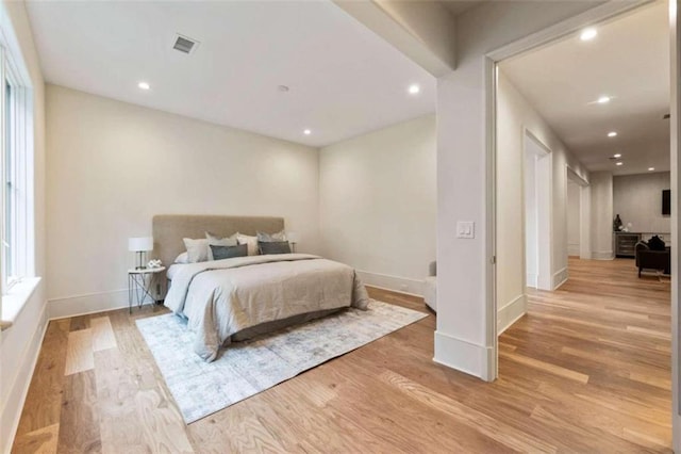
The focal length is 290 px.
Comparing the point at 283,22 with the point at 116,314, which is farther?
the point at 116,314

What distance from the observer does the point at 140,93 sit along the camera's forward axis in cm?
358

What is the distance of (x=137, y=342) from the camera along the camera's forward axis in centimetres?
276

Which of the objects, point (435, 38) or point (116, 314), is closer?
point (435, 38)

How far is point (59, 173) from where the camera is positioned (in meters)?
3.42

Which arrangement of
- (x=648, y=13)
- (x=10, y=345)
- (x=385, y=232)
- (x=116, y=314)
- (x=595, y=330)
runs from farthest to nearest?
(x=385, y=232), (x=116, y=314), (x=595, y=330), (x=648, y=13), (x=10, y=345)

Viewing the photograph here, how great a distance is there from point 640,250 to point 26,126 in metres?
9.56

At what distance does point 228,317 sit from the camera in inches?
101

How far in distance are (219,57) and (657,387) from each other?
4359mm

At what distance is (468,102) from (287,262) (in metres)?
2.59

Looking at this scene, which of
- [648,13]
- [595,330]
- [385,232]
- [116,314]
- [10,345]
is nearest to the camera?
[10,345]

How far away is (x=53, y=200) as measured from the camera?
3381mm

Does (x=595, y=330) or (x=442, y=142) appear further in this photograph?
(x=595, y=330)

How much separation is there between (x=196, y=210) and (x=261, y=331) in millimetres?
2467

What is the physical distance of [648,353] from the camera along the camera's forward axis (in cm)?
250

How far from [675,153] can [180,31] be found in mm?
3326

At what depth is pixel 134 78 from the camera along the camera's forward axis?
3211mm

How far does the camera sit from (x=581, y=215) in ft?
29.0

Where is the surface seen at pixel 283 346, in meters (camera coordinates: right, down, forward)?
(-0.52, 1.09, 2.66)

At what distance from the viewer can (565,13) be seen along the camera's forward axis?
1747mm

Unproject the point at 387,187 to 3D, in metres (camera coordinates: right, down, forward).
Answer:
(0.79, -0.67, 4.89)

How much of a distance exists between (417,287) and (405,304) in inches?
22.0

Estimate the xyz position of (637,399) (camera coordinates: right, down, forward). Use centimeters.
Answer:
(191, 110, 187)
